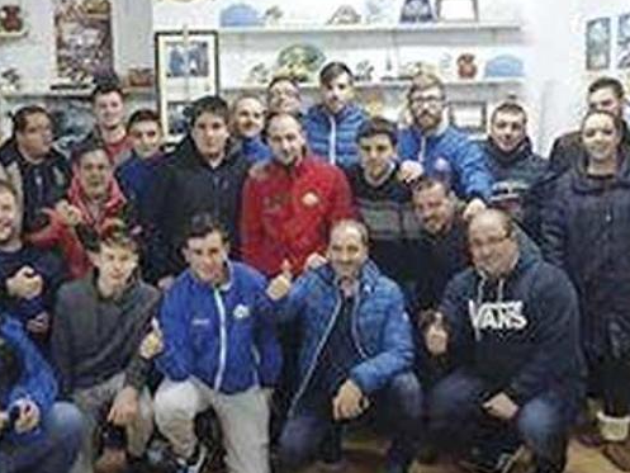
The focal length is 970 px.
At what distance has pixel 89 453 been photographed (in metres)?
3.38

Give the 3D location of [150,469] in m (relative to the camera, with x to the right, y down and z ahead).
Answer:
(-0.61, 0.87, 3.61)

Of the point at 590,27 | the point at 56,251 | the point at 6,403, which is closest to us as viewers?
the point at 6,403

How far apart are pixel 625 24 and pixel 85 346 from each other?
2.98 metres

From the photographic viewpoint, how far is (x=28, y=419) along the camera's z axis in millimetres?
3005

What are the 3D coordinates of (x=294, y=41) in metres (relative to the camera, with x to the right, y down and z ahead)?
(-0.11, -1.08, 5.38)

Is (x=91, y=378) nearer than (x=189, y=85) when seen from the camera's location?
Yes

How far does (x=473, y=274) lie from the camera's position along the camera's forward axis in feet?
11.7

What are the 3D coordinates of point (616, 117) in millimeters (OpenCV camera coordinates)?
(1171, -464, 3848)

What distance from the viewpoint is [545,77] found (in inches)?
217

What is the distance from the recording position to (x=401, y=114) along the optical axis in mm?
5145

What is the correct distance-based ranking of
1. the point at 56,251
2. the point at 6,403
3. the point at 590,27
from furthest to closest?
the point at 590,27 → the point at 56,251 → the point at 6,403

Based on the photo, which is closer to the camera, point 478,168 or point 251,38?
point 478,168

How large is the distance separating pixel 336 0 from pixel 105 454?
281 cm

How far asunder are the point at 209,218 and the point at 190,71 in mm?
1908

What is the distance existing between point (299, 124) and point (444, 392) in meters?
1.18

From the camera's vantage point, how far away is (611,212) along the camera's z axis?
3843 millimetres

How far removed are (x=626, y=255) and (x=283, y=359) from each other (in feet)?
4.58

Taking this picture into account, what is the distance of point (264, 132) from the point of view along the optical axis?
13.1 feet

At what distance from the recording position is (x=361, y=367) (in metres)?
3.49

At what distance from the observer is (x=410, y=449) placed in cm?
352

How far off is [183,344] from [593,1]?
9.84 ft

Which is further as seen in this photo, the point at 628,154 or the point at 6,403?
the point at 628,154
